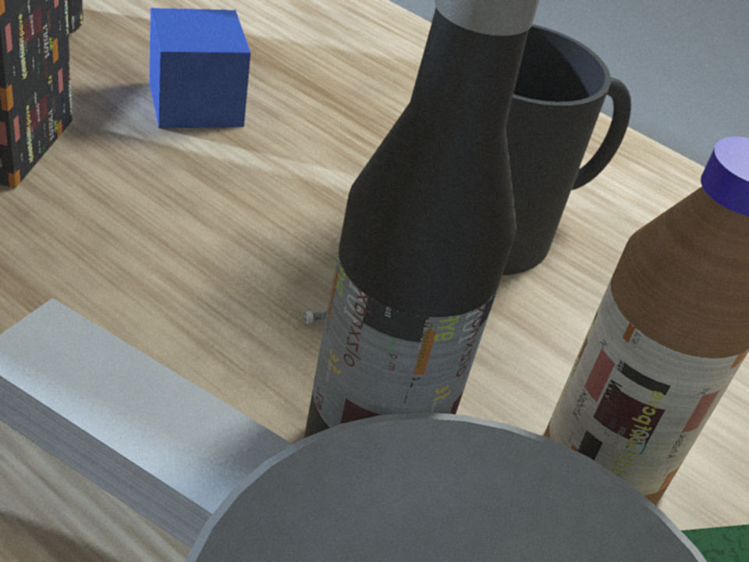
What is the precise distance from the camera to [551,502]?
0.376 metres

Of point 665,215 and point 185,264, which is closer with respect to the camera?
point 665,215

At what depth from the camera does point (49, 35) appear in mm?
522

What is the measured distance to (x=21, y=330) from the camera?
1.361 ft

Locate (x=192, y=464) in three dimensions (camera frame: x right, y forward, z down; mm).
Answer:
(-70, 378, 71)

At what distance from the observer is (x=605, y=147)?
565 millimetres

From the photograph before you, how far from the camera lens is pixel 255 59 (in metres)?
0.672

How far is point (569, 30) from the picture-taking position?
2.269 meters

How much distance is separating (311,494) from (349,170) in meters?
0.273

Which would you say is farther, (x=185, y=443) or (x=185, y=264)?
(x=185, y=264)

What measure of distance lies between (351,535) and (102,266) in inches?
8.09

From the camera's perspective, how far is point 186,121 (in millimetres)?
594

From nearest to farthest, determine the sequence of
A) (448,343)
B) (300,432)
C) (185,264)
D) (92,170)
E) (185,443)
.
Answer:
(448,343) < (185,443) < (300,432) < (185,264) < (92,170)

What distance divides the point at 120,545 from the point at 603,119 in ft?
1.496

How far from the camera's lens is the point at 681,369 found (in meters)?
0.371

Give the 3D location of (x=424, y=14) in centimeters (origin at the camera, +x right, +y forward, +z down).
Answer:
(11.3, 220.7, -59.7)

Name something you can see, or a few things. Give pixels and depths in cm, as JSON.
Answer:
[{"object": "block", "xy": [198, 68], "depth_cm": 57.2}]

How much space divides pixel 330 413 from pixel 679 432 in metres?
0.140
